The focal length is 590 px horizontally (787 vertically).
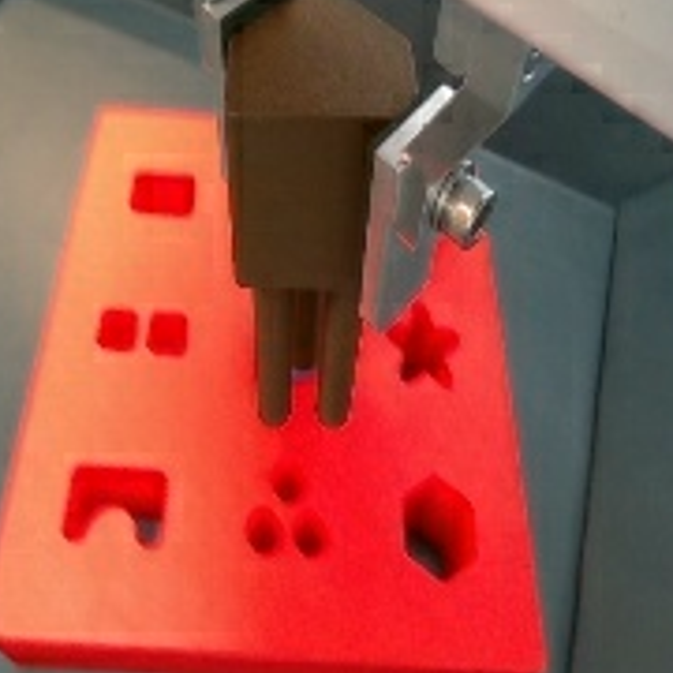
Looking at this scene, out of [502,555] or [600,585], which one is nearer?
[502,555]

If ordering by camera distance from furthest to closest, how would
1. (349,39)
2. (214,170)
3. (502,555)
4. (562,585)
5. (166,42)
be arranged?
(166,42) → (214,170) → (562,585) → (502,555) → (349,39)

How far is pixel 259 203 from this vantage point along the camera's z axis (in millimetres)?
133

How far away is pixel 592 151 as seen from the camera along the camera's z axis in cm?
41.7

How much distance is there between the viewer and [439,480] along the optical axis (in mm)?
275

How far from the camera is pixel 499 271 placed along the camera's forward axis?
0.39 m

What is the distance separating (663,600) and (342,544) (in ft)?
0.50

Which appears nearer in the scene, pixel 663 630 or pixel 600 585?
pixel 663 630

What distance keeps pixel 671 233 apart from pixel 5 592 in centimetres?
40.2

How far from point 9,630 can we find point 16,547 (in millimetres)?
25

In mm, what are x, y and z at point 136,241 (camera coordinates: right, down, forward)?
(-107, -38, 304)

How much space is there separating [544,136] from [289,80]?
339mm

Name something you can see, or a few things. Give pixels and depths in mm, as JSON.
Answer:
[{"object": "red board", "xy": [50, 622], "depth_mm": 223}]

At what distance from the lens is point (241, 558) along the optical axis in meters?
0.24

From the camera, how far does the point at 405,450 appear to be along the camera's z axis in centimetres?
27.5

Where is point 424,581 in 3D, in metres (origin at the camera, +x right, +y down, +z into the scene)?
(0.037, 0.078, 0.251)

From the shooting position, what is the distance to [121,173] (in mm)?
322

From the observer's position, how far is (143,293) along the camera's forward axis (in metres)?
0.29
